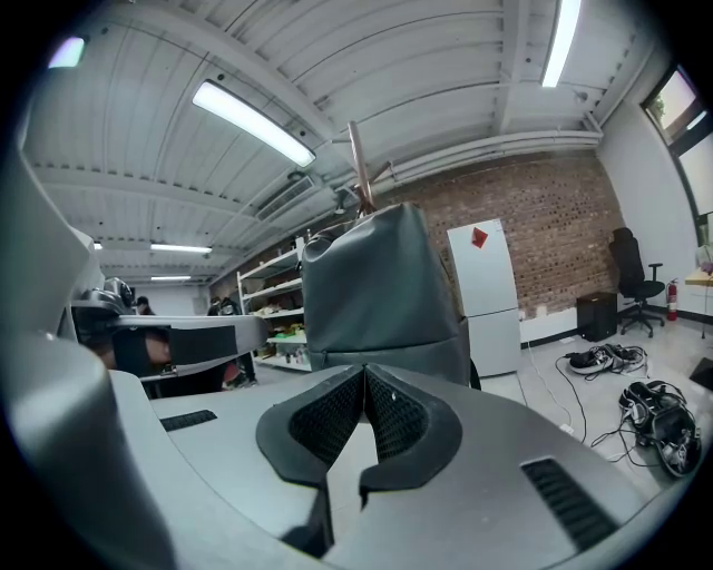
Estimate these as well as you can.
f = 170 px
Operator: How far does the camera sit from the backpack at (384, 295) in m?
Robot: 0.26
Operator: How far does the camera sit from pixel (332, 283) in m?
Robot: 0.28
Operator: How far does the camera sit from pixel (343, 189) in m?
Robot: 2.12
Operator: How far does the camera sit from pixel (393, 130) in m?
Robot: 1.54
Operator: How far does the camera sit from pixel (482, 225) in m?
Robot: 1.27
